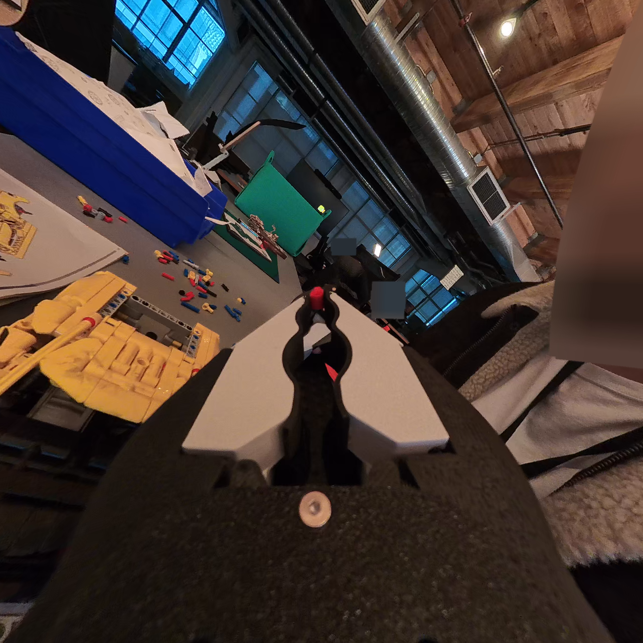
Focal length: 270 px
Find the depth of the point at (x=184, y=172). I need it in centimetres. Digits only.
47.3

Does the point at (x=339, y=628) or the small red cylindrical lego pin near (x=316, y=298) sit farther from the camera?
small red cylindrical lego pin near (x=316, y=298)

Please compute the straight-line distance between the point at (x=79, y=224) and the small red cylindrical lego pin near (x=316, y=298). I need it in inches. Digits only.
13.8

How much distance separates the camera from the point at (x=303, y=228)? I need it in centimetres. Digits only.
140.1

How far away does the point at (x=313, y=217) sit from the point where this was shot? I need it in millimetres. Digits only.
1386

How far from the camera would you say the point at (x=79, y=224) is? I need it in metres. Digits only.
0.316

